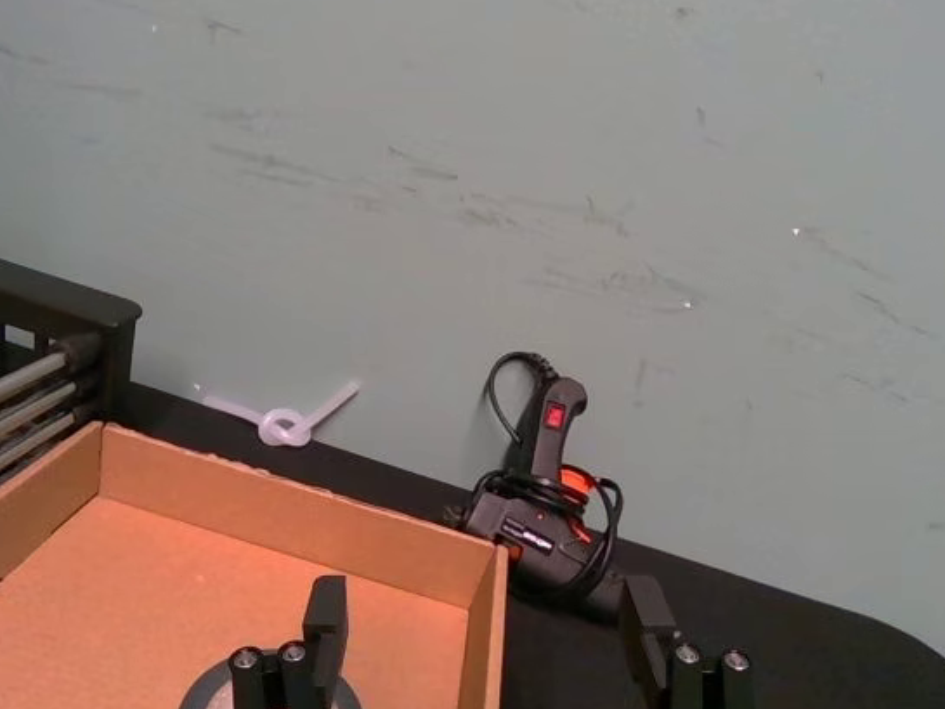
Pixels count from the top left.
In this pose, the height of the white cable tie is 4.1 cm.
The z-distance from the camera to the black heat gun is 33.9 cm.
